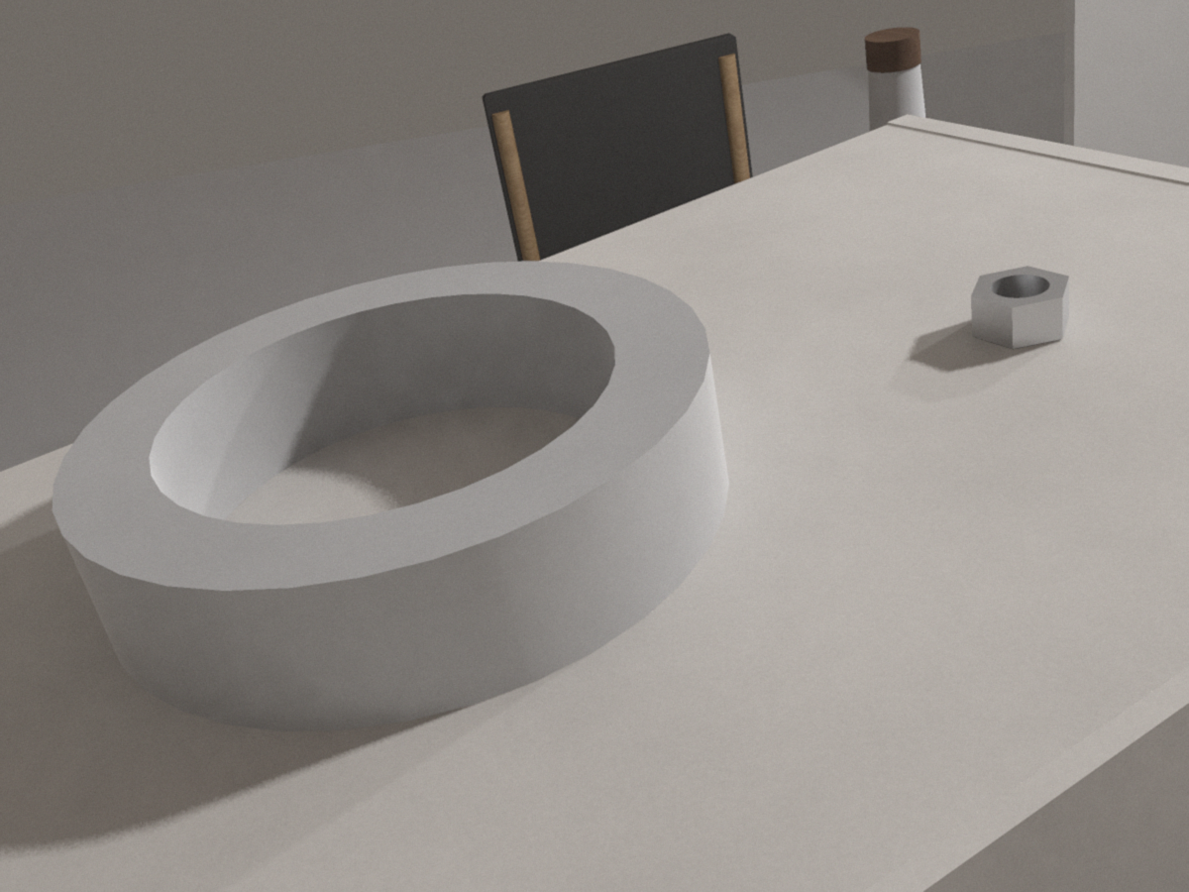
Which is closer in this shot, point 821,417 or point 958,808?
point 958,808

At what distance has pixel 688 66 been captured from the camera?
207.1 cm

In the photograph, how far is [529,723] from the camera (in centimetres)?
17.0

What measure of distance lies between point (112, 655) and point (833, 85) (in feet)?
16.001

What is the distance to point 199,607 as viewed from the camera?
16.9 cm

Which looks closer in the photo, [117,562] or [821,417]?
[117,562]

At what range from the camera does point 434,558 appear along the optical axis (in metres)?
0.163

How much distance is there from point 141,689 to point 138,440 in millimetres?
42

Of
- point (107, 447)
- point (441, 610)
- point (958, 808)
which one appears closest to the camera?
point (958, 808)

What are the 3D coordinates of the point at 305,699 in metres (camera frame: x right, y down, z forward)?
(-0.039, 0.034, 0.173)

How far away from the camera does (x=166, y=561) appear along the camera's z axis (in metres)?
0.175

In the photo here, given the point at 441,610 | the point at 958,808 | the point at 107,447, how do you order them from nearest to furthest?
the point at 958,808, the point at 441,610, the point at 107,447

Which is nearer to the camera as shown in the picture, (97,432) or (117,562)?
(117,562)

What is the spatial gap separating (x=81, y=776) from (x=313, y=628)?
4.1 cm

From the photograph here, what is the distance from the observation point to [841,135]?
4.260 metres

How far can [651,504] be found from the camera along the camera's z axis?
181 millimetres

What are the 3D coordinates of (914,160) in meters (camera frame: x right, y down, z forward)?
(0.082, -0.073, 0.332)

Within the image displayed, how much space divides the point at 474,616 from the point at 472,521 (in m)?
0.012

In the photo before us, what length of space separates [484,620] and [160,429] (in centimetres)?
7.5

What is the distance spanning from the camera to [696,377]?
19.4 centimetres

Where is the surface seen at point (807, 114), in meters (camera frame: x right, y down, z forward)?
(0.745, -1.162, 4.530)

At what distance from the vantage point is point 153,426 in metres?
0.213
